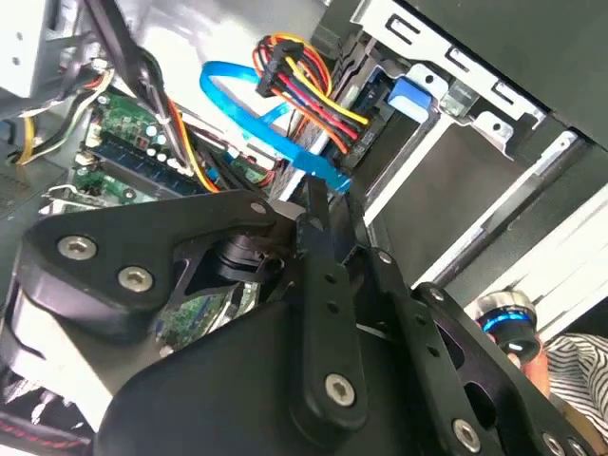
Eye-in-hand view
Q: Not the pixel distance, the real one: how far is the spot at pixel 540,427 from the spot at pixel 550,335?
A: Around 446mm
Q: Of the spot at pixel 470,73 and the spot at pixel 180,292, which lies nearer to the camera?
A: The spot at pixel 180,292
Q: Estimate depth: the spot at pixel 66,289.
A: Around 62mm
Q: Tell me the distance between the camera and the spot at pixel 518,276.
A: Around 395mm
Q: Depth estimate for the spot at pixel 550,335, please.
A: Around 441mm
